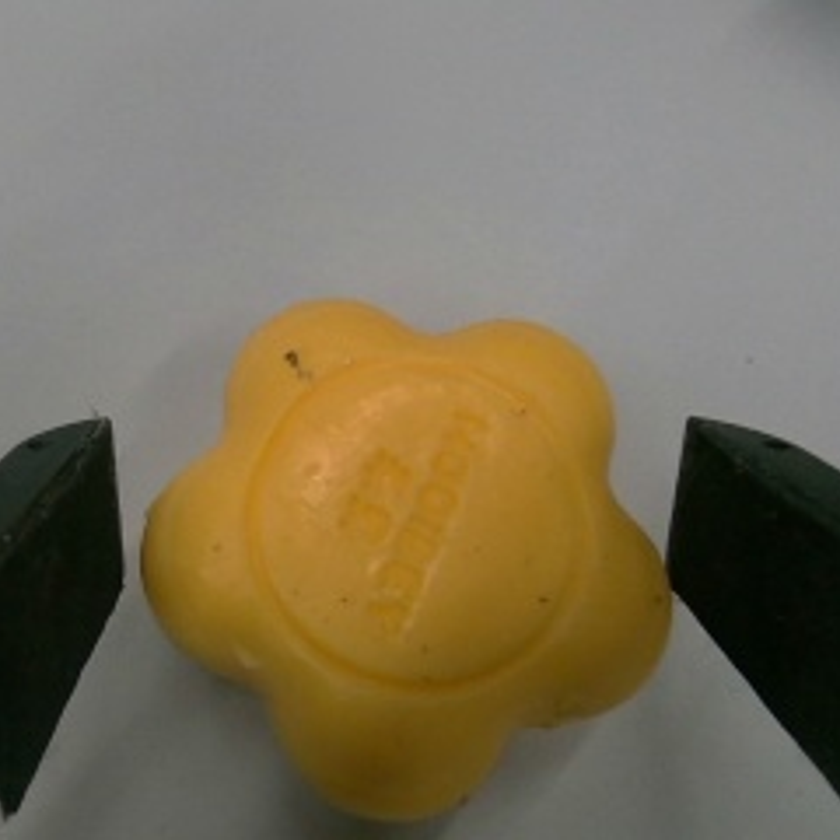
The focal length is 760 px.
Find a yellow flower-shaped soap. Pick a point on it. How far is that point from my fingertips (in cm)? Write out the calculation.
Where the fingertips would meet: at (380, 470), depth ≈ 11.4 cm
Yellow flower-shaped soap: at (404, 572), depth ≈ 8.7 cm
Forward = object depth − fingertip depth = 8.7 − 11.4 = -2.7 cm
Right of the fingertips ≈ 0.1 cm
Down from the fingertips ≈ 1.0 cm
Total distance = √(forward² + right² + down²) = √((-2.7)² + 0.1² + 1.0²) = 2.9 cm
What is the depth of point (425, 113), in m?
0.15
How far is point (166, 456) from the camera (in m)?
0.13
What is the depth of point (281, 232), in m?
0.14
